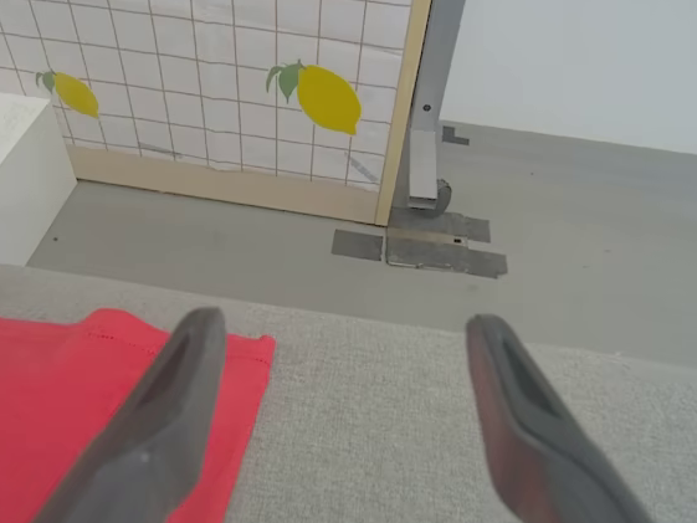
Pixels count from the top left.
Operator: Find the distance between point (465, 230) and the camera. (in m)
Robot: 0.933 metres.
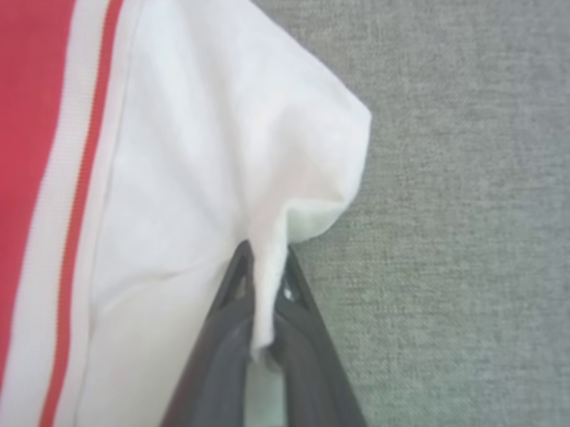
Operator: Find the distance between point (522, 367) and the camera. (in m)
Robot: 0.098 metres.
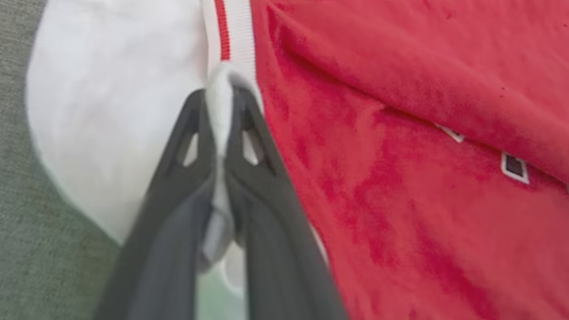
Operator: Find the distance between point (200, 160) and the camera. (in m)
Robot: 0.084 metres.
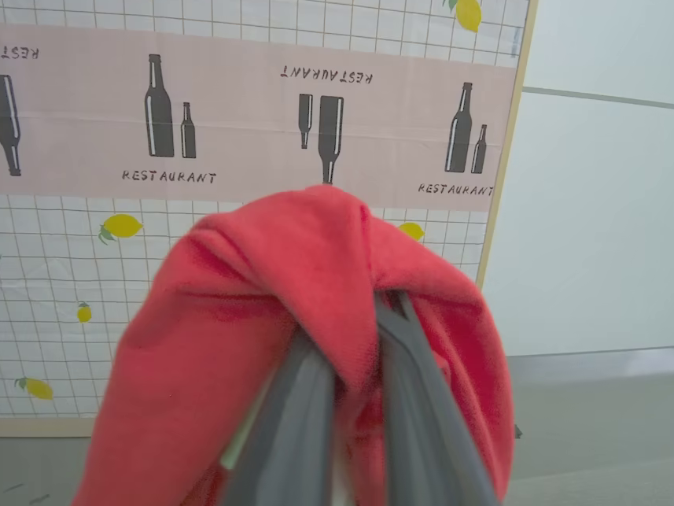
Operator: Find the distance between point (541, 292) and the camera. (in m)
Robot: 1.192 metres.
